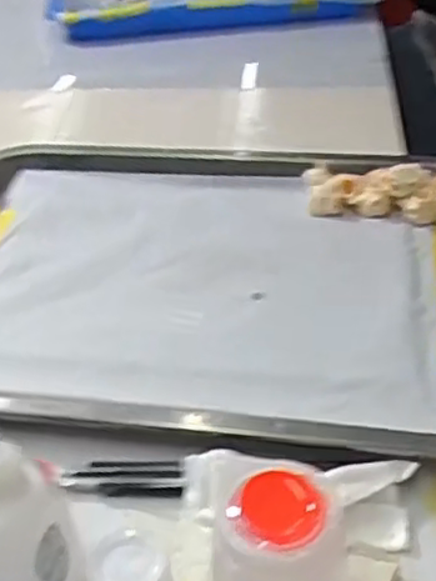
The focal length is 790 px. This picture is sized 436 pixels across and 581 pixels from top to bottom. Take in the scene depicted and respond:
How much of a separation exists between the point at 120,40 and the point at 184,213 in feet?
1.114

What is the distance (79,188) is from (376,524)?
32.0 cm

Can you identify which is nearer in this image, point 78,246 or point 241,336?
point 241,336

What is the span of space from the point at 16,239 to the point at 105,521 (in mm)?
228

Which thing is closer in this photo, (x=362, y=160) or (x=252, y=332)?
(x=252, y=332)

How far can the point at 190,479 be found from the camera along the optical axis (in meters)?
0.335

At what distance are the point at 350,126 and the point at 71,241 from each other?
332 mm

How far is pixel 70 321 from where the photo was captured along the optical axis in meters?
0.435

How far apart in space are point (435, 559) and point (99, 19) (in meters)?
0.626

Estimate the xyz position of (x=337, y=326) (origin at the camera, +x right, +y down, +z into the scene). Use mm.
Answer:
(63, 19, 417)

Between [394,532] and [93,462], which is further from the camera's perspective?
[93,462]

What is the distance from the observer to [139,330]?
0.426 m

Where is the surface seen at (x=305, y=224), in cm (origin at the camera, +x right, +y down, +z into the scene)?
(5.5, -4.2, 50.2)

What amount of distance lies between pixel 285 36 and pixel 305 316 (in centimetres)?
47.0

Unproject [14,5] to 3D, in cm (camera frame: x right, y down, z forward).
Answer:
(-23.3, -32.5, 90.4)

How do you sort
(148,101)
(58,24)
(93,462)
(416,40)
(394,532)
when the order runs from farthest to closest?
(416,40) > (58,24) > (148,101) > (93,462) > (394,532)

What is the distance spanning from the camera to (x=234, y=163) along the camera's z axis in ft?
1.797

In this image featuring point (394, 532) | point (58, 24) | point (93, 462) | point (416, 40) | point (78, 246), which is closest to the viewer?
point (394, 532)

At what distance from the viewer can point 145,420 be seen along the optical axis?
353mm

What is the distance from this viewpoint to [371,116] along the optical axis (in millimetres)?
711

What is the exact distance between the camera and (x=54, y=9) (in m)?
0.786

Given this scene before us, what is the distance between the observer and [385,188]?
50.2 centimetres

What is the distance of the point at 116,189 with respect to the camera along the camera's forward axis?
0.545 m
